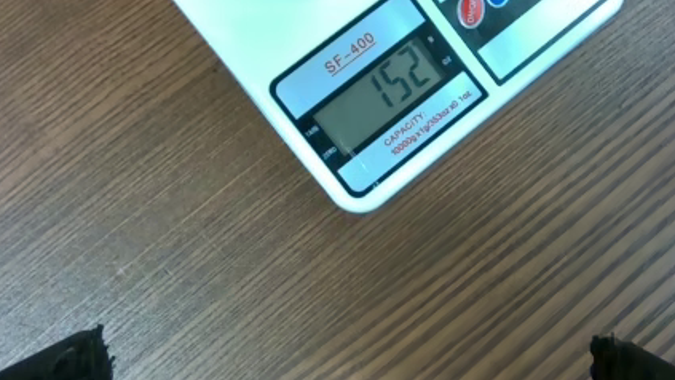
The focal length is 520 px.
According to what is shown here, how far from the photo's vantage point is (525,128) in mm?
216

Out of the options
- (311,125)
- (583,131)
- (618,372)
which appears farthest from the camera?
(583,131)

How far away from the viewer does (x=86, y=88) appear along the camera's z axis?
0.22 meters

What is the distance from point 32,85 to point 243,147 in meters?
0.09

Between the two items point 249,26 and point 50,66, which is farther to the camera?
point 50,66

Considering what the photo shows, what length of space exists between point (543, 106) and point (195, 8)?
0.483 feet

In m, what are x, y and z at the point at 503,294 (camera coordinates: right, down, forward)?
(0.068, 0.043, 0.210)

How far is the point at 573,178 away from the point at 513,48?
6.1 centimetres

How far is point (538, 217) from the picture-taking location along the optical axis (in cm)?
21.3

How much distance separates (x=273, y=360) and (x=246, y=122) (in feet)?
0.32

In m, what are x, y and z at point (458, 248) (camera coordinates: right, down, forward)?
(0.050, 0.024, 0.212)

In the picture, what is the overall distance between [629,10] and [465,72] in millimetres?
90

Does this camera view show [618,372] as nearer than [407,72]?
Yes

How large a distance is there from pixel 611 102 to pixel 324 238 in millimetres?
137

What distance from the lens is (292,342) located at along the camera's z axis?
0.21 meters

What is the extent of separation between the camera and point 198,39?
222 millimetres

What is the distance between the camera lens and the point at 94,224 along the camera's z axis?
21.4 cm

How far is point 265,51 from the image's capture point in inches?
7.73

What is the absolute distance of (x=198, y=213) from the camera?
0.21 meters

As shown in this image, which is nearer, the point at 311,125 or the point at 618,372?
the point at 618,372

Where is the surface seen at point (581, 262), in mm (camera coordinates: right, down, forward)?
(102, 30, 211)

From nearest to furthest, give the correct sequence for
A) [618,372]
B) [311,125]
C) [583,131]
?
[618,372] < [311,125] < [583,131]

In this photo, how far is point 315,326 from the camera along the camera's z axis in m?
0.21
